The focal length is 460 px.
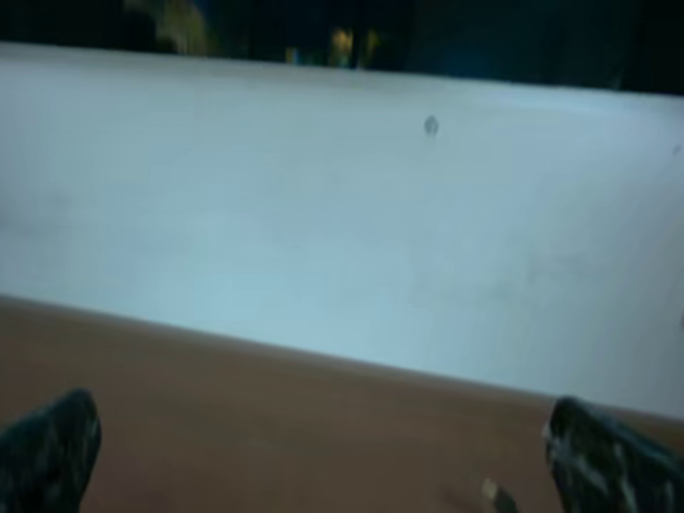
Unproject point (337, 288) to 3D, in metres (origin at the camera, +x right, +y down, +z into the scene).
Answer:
(-0.008, 0.046, 0.659)

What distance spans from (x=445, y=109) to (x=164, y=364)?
1.623 feet

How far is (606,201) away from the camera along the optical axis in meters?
0.578

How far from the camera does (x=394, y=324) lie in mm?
659

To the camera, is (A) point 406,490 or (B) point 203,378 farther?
(B) point 203,378

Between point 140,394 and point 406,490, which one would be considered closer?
point 406,490

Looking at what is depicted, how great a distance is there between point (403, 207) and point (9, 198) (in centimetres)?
61.4

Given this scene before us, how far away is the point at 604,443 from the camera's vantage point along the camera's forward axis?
8.0 centimetres

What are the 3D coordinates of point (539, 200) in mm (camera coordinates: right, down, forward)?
(248, -71, 589)

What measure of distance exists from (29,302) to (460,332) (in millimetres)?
687

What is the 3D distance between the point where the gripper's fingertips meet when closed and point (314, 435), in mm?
451

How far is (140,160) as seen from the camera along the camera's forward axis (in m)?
0.656

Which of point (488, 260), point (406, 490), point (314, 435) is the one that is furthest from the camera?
point (488, 260)

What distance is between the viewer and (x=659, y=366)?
0.618m

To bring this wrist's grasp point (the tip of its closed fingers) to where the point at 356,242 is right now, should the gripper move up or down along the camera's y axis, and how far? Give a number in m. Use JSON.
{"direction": "up", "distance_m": 0.053}

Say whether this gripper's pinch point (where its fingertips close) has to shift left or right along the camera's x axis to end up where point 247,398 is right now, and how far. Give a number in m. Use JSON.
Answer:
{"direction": "left", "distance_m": 0.114}

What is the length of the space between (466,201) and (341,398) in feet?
0.983

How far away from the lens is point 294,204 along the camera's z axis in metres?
0.639

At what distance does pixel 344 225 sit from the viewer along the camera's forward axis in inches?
25.01

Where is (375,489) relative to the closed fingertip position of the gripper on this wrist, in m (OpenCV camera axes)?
(0.036, 0.191, 0.353)

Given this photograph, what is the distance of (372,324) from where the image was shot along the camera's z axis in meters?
0.664

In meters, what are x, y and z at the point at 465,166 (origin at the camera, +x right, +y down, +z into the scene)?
(0.156, -0.115, 0.592)

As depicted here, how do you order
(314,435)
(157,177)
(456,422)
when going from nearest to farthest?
(314,435) → (456,422) → (157,177)

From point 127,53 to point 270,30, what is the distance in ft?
0.669

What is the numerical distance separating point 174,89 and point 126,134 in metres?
0.101

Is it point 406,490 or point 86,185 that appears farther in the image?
point 86,185

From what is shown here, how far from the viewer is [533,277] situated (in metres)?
0.614
